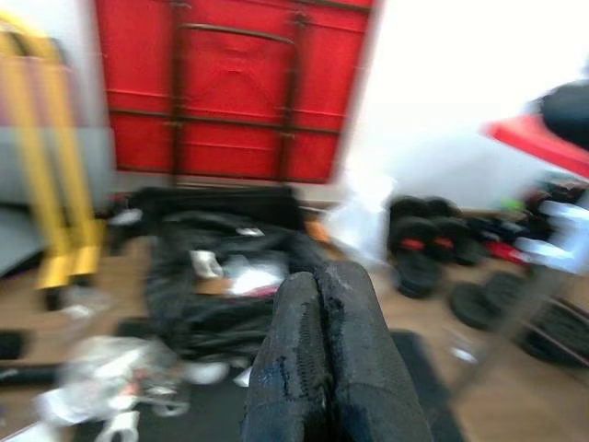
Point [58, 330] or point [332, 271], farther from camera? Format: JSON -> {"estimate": "point [58, 330]"}
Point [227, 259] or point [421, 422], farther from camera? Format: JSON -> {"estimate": "point [227, 259]"}
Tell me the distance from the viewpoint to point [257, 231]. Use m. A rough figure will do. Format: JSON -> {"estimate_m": 1.16}
